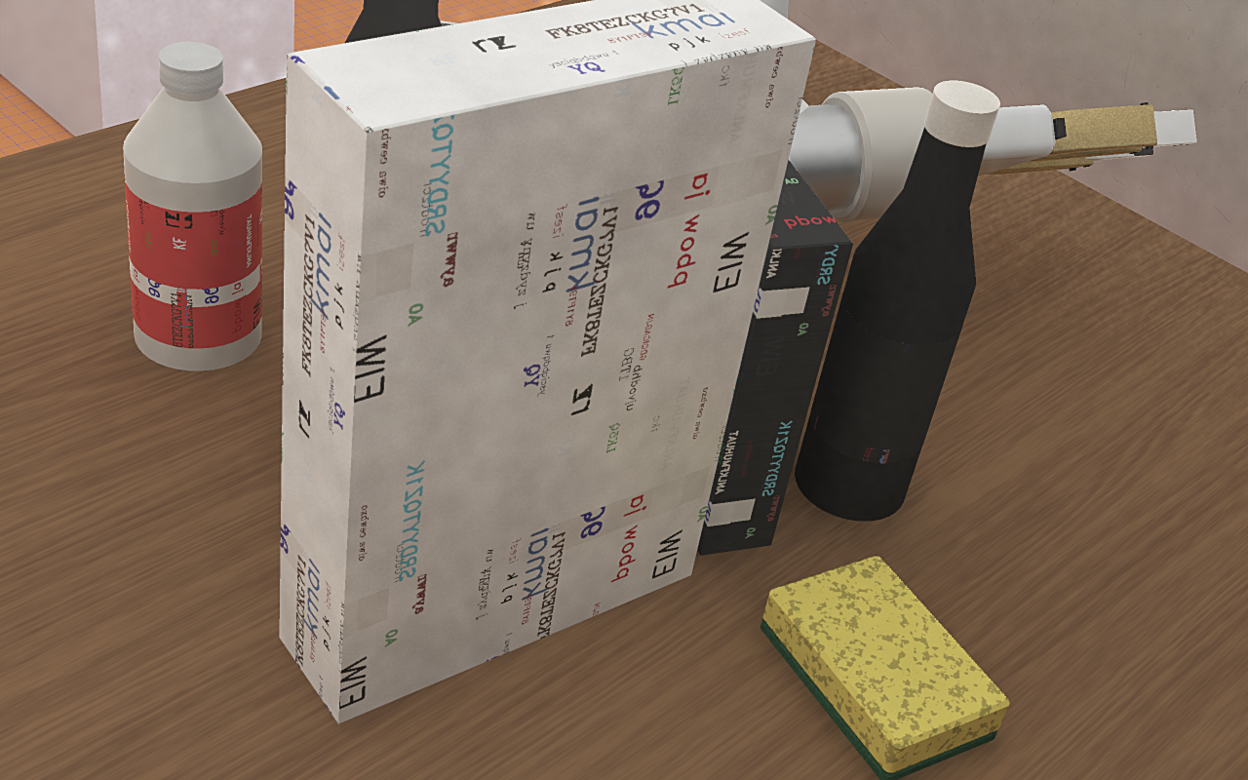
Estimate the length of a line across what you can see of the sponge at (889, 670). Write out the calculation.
Actual size ≈ 10.3 cm
Edge pixels: (814, 576), (956, 754)
Size in the image = √((956 − 814)² + (754 − 576)²) = 228 px
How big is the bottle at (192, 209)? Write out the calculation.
Actual size ≈ 17.3 cm
Edge pixels: (192, 42), (192, 370)
Size in the image = 370 − 42 = 328 px
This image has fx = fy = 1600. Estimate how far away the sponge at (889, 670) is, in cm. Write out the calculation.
Depth = focal length × actual size ÷ size in the image = 1600 × 10.3 ÷ 228 = 72.3 cm
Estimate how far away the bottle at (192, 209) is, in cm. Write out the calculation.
Depth = focal length × actual size ÷ size in the image = 1600 × 17.3 ÷ 328 = 84.4 cm
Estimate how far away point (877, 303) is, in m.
0.756
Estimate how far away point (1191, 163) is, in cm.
117.2
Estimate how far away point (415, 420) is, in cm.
59.9
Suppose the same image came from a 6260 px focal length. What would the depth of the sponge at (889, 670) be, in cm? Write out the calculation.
Depth = focal length × actual size ÷ size in the image = 6260 × 10.3 ÷ 228 = 282.8 cm
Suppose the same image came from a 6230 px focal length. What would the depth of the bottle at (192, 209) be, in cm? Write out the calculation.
Depth = focal length × actual size ÷ size in the image = 6230 × 17.3 ÷ 328 = 328.6 cm
